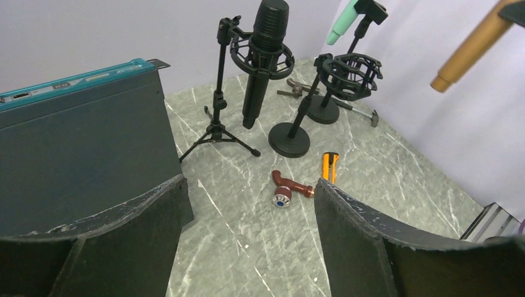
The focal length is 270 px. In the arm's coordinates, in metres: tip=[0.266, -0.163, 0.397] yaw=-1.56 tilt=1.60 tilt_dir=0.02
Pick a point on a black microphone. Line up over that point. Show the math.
Black microphone: pixel (267, 46)
Where the gripper would land: below the picture
Gap right in the picture ≈ 0.022 m
Gap up in the picture ≈ 0.261 m
Picture right, in the arm's axes = (cos(yaw), sin(yaw)) = (cos(-1.56), sin(-1.56)) = (0.011, -1.000)
Picture up, in the arm's axes = (-sin(yaw), cos(yaw)) = (1.000, 0.011)
Move = gap right × picture right + gap up × picture up = 0.022 × (0.011, -1.000) + 0.261 × (1.000, 0.011) = (0.261, -0.019) m
Goal = tip + move = (0.266, -0.163) + (0.261, -0.019) = (0.527, -0.182) m
Length of the move = √(0.261² + (-0.019)²) = 0.262 m
Lined up before the move (within 0.02 m)? 0.262 ≥ 0.02, so no
